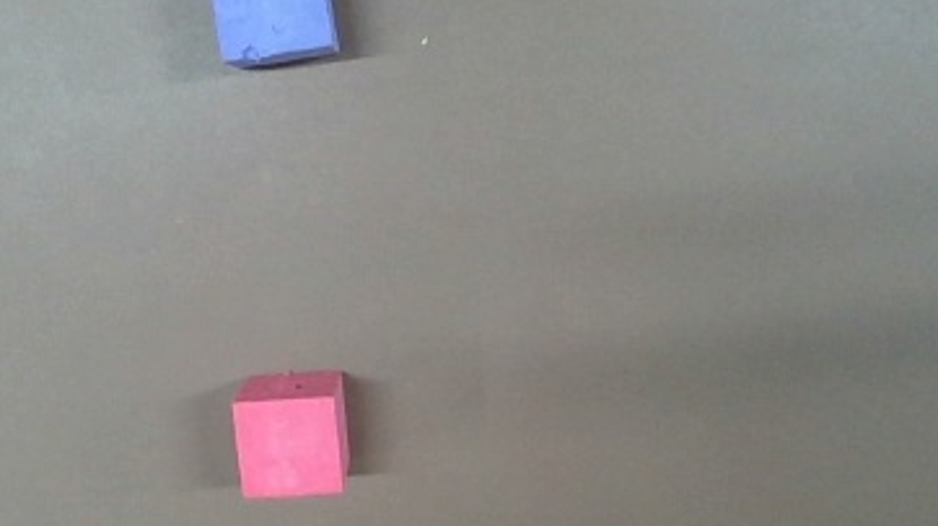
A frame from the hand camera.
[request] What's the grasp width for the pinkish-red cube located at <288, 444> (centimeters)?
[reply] 6.7 centimetres.
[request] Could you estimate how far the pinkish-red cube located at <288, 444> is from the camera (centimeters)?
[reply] 58.4 centimetres.
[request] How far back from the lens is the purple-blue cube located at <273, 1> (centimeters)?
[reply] 53.6 centimetres.
